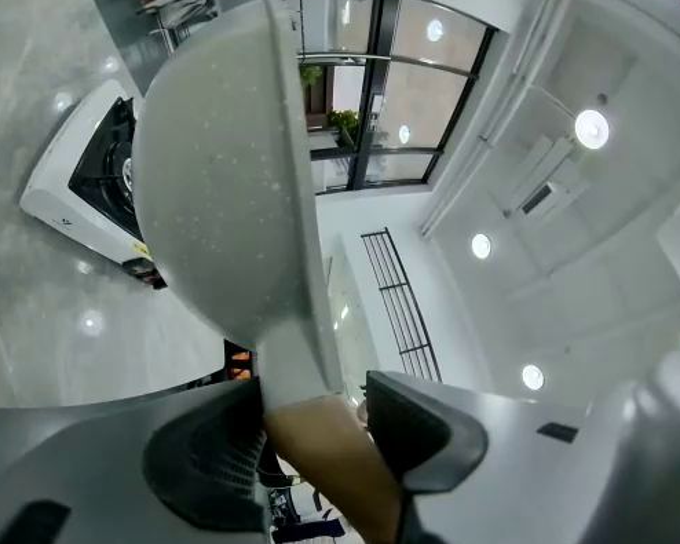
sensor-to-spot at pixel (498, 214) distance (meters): 3.50
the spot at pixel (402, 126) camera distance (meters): 2.90
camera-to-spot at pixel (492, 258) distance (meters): 3.83
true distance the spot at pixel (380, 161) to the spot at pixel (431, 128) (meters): 1.06
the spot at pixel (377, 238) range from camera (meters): 4.76
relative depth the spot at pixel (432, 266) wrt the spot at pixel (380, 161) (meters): 1.09
